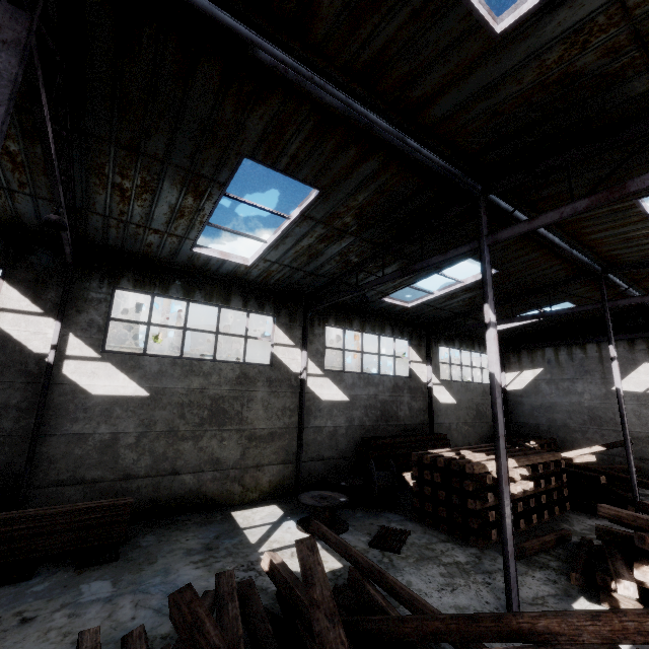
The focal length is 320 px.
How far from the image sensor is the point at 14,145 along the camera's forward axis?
6.28 metres

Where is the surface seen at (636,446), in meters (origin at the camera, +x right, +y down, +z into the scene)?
(15.68, 6.14, 16.31)

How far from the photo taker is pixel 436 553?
320 inches

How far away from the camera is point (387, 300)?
14703mm

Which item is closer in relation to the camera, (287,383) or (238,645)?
(238,645)

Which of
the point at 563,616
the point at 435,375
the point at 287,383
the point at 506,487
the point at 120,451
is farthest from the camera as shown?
the point at 435,375

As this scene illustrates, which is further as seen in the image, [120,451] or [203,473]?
[203,473]

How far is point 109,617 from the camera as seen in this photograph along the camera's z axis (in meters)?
5.48

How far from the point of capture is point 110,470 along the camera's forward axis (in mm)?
9305

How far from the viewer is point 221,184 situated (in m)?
7.42

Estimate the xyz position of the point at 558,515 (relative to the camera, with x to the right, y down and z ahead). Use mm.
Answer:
(7980, 6526, 11078)

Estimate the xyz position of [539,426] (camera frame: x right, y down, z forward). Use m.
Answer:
(13.24, 6.26, 19.94)

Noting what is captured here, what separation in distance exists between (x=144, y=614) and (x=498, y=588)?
6.78m

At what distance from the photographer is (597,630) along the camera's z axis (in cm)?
305

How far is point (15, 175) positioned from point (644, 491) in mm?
24983

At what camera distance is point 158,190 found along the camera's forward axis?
755 centimetres

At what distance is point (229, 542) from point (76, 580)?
3179 millimetres

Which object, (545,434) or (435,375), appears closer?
(435,375)

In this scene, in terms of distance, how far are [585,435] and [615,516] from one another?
47.8 feet

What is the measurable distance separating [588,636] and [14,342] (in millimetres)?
12297

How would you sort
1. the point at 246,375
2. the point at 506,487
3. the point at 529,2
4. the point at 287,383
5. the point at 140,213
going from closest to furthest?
1. the point at 529,2
2. the point at 506,487
3. the point at 140,213
4. the point at 246,375
5. the point at 287,383

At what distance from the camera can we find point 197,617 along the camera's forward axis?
117 inches

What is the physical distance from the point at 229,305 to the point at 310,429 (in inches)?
232
